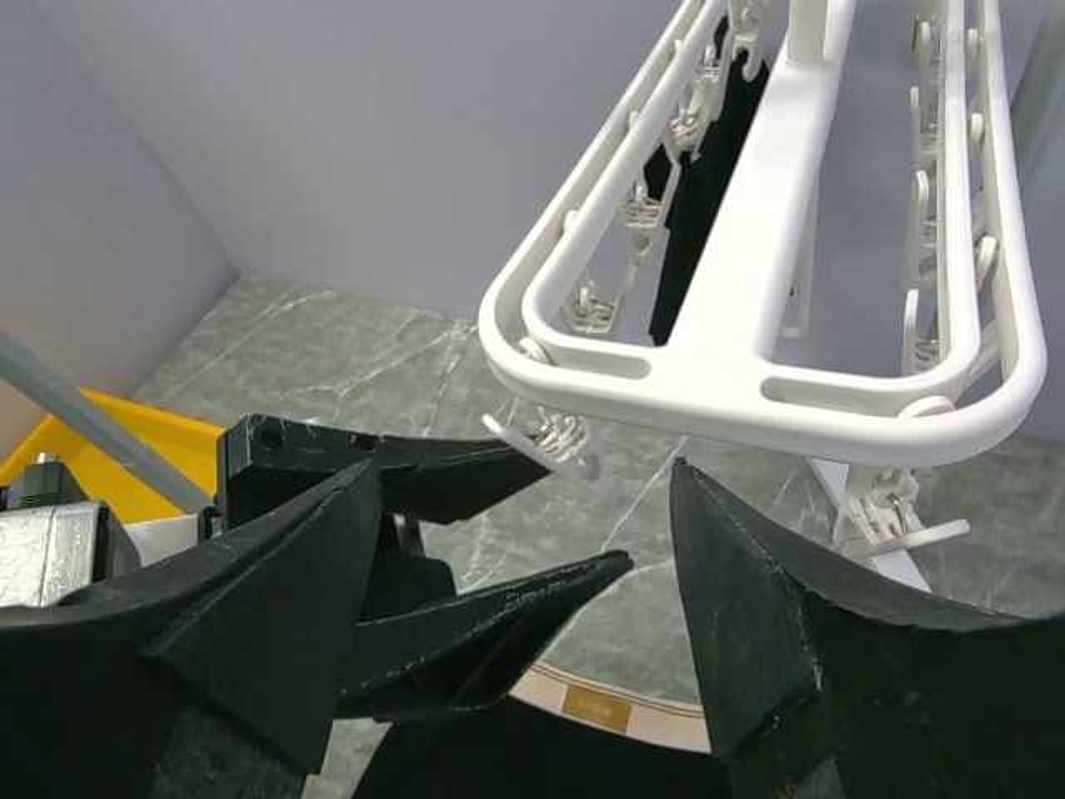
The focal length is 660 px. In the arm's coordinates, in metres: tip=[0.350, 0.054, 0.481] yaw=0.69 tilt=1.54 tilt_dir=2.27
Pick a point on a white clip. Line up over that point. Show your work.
White clip: at (568, 445)
Where the gripper would land: (662, 778)
Offset right in the picture ≈ 0.003 m
Offset up in the picture ≈ 0.038 m
Picture right, in the arm's axes = (cos(yaw), sin(yaw)) = (cos(0.69), sin(0.69)) = (0.771, 0.637)
Picture up, in the arm's axes = (-sin(yaw), cos(yaw)) = (-0.637, 0.771)
Move = offset right × picture right + offset up × picture up = 0.003 × (0.771, 0.637) + 0.038 × (-0.637, 0.771) = (-0.022, 0.031) m
New position = tip + move = (0.350, 0.054) + (-0.022, 0.031) = (0.328, 0.085) m
Distance to move = √((-0.022)² + 0.031²) = 0.038 m
Lined up to begin with (within 0.02 m)? 0.038 ≥ 0.02, so no
